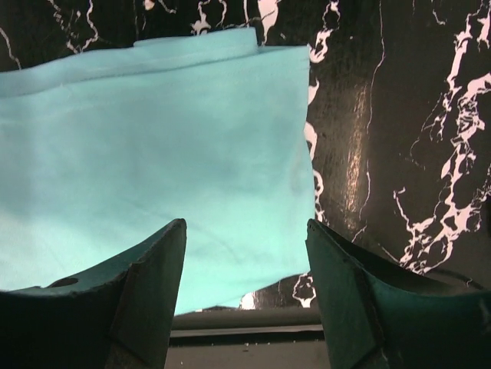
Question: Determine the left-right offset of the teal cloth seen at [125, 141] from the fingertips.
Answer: 8cm left

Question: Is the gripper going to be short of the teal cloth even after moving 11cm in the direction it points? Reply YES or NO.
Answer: NO

